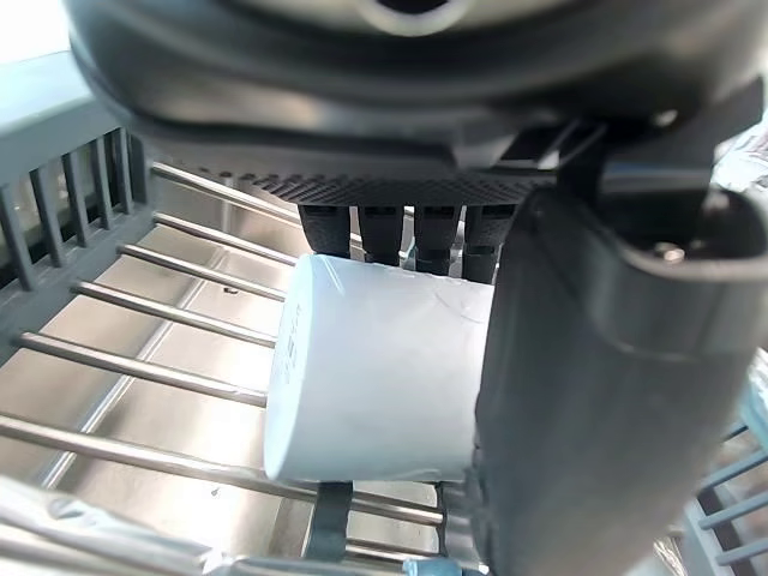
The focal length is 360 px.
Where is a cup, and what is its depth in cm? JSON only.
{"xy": [377, 365], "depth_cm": 8.6}
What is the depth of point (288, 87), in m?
0.044
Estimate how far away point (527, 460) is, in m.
0.061
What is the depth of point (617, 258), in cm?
4.3
